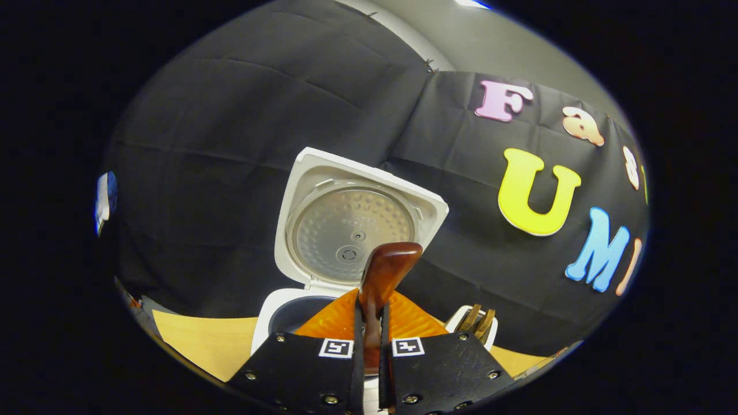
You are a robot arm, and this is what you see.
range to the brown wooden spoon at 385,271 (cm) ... 9.1
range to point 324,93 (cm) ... 61.4
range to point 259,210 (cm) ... 71.0
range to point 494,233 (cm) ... 54.5
